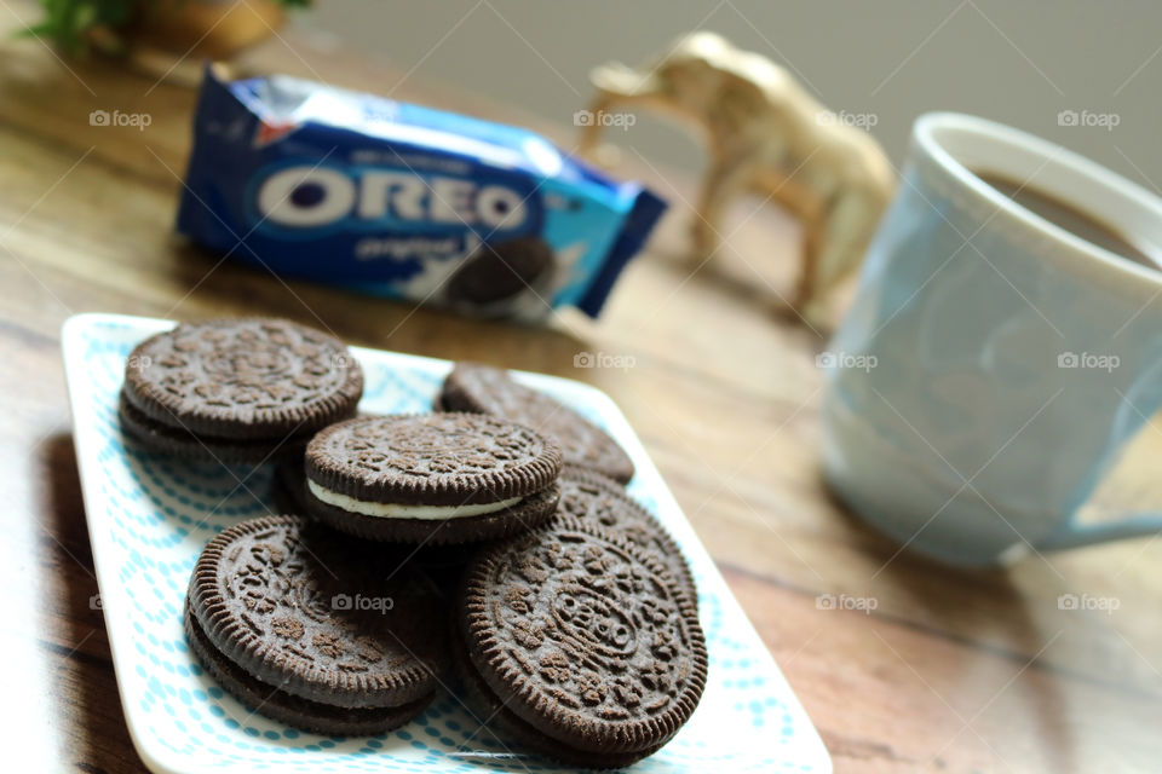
[INFO] the oreo cookie at column 314, row 628 span across (millimeters): 45
[INFO] the oreo cookie package at column 403, row 198 length estimate (millimeters): 107
[INFO] breadth of the oreo cookie package at column 403, row 198 (millimeters): 45
[INFO] the oreo cookie at column 314, row 628 range from camera (millimeters): 268
